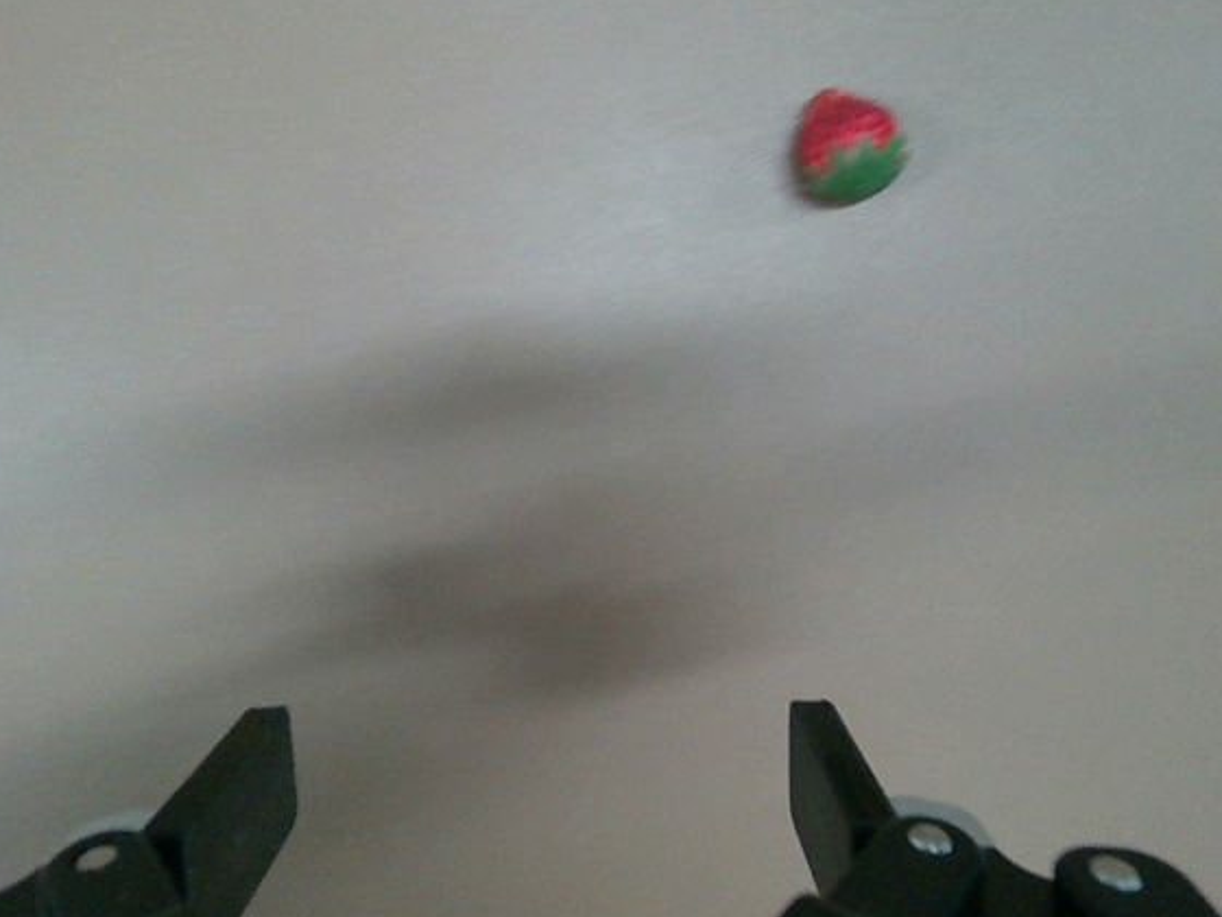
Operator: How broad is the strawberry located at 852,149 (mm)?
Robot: Approximately 33 mm.
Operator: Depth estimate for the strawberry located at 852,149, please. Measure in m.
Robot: Approximately 0.266 m.
